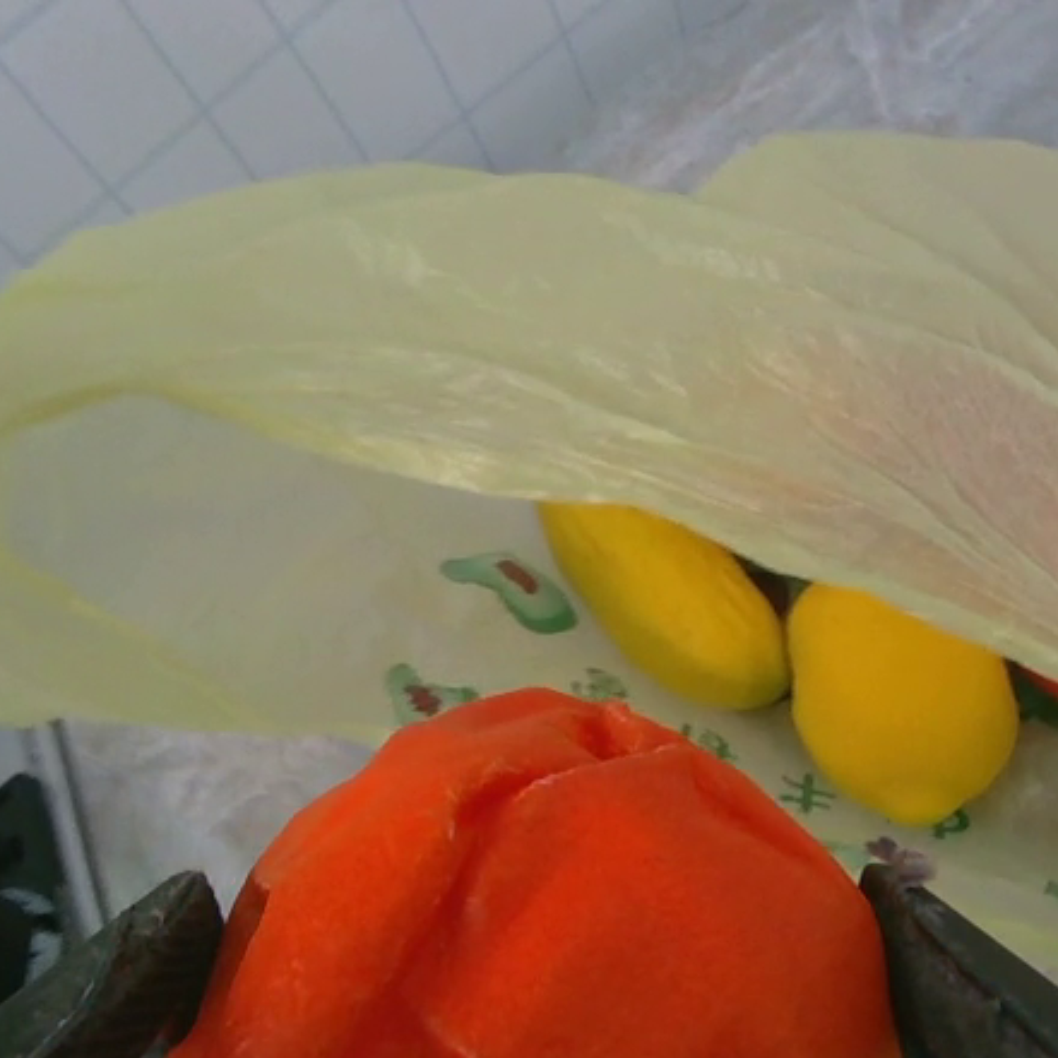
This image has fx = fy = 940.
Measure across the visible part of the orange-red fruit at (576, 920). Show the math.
Physical size ≈ 5.9 cm
Edge pixels: (232, 920), (874, 920)
Size in the image = 874 - 232 = 642 px
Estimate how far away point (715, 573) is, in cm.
31.5
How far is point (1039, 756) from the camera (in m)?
0.287
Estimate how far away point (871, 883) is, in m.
0.089
